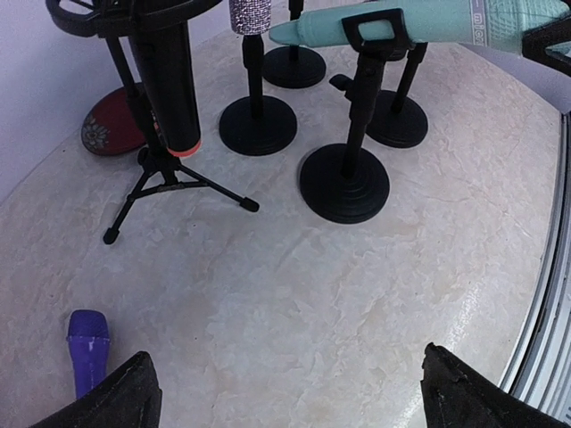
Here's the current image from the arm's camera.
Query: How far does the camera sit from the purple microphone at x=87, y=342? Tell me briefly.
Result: The depth of the purple microphone at x=87, y=342 is 249 mm.
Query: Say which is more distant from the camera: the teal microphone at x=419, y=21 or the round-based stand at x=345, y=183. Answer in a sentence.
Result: In terms of distance to the camera, between the teal microphone at x=419, y=21 and the round-based stand at x=345, y=183 the larger belongs to the round-based stand.
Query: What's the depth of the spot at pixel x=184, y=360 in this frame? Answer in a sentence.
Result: From the viewpoint of this photo, the spot at pixel x=184, y=360 is 288 mm away.
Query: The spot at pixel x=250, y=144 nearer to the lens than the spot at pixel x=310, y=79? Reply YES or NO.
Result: YES
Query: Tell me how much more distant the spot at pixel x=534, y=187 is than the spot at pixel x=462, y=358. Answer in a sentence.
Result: Taking the spot at pixel x=462, y=358 as the reference, the spot at pixel x=534, y=187 is farther away by 117 mm.
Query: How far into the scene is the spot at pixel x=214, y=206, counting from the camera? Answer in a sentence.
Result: The estimated depth of the spot at pixel x=214, y=206 from the camera is 374 mm.
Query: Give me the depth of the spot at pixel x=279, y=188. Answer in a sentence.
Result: Judging by eye, the spot at pixel x=279, y=188 is 388 mm from the camera.
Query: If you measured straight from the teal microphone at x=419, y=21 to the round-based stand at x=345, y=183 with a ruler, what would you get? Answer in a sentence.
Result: The teal microphone at x=419, y=21 and the round-based stand at x=345, y=183 are 223 mm apart.
